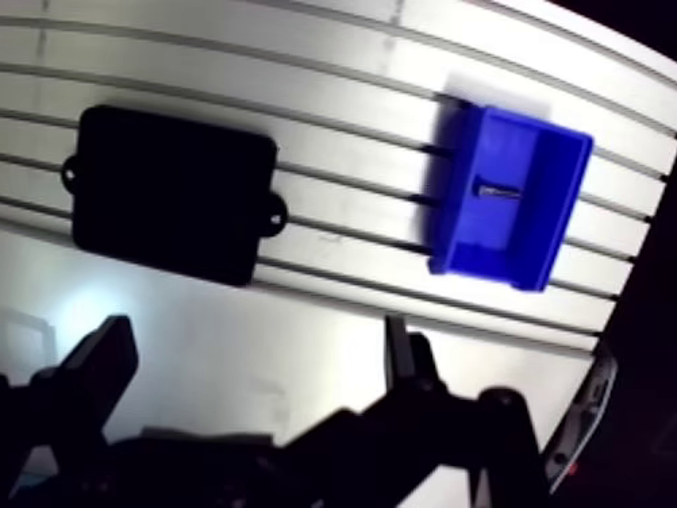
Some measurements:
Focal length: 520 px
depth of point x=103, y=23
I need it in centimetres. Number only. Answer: 42.6
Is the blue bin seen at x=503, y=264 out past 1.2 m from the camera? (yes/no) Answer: No.
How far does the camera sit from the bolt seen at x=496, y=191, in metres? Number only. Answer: 0.480
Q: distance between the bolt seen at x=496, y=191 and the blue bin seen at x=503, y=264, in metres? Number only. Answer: 0.074
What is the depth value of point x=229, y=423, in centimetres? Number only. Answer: 59.5
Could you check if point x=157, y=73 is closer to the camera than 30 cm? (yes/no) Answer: No.
